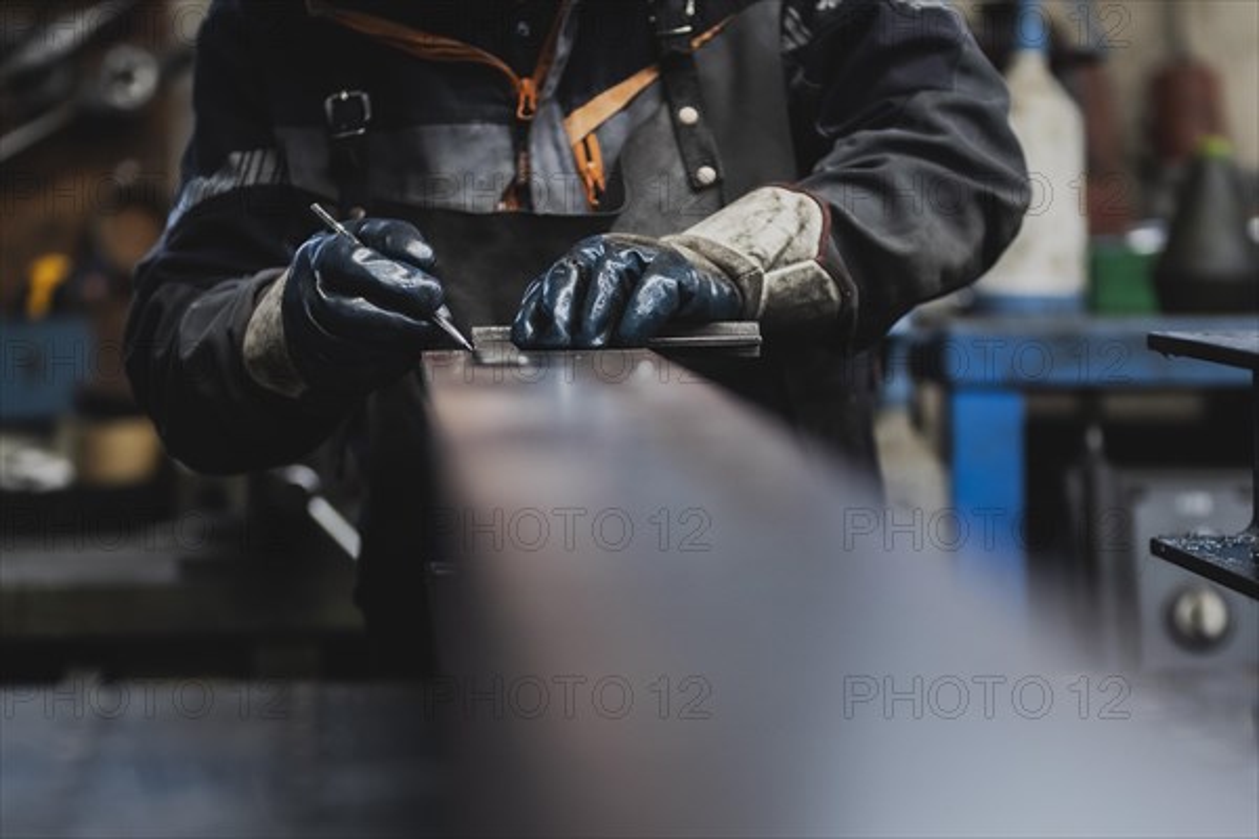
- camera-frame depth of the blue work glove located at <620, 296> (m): 1.6
